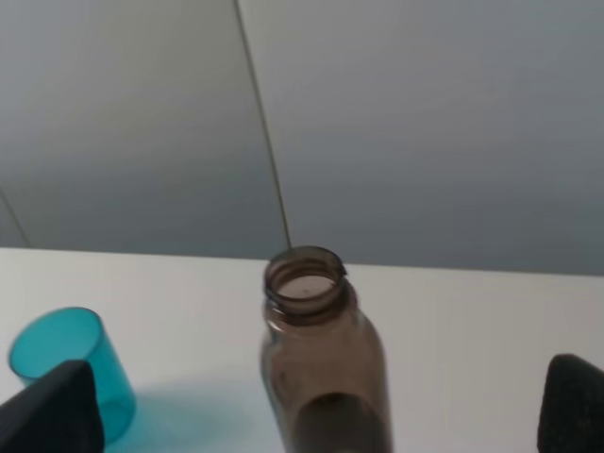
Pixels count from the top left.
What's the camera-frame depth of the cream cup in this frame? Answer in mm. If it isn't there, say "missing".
missing
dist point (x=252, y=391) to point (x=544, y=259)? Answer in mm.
~373 mm.
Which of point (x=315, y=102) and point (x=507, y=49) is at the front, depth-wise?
Point (x=507, y=49).
